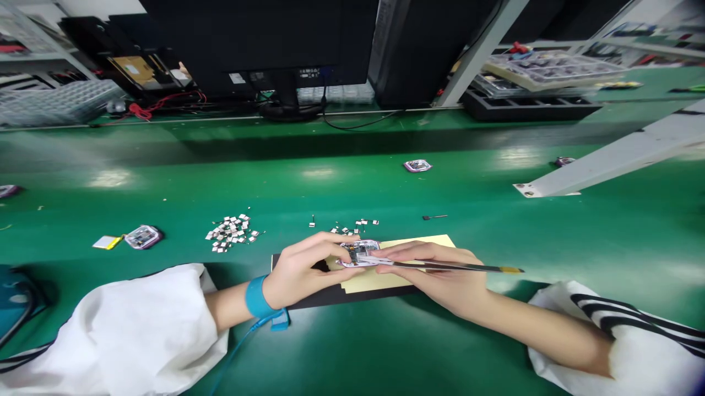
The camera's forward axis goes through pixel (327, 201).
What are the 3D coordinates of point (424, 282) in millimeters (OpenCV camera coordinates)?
(90, 100, 158)

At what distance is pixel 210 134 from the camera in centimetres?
62.2

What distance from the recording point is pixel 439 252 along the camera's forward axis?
144 mm

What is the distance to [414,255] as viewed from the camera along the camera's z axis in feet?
0.492

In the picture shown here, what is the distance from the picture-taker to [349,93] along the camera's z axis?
52.0cm

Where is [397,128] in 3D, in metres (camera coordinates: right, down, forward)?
(0.190, -0.265, 0.467)

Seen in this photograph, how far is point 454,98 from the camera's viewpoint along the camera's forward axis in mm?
494

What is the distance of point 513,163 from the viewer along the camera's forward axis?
1.230 ft

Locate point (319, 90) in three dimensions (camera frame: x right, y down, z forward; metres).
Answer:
(-0.027, -0.448, 0.522)

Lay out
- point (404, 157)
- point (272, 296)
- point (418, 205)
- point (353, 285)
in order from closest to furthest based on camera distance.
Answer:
point (272, 296) → point (353, 285) → point (418, 205) → point (404, 157)

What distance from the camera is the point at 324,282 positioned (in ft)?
0.582

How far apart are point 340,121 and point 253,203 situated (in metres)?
0.470

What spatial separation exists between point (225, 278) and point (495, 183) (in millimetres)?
512

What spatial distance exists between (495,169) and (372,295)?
416 millimetres

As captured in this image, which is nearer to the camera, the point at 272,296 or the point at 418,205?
the point at 272,296

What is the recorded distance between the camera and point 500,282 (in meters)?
0.225

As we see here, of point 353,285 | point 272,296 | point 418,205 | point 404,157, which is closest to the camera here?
point 272,296

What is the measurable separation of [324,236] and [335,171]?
0.227 meters

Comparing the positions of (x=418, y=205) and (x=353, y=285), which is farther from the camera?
(x=418, y=205)

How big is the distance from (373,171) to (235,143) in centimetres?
52.6

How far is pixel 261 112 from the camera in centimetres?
53.9

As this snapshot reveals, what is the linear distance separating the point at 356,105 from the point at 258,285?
2.211ft
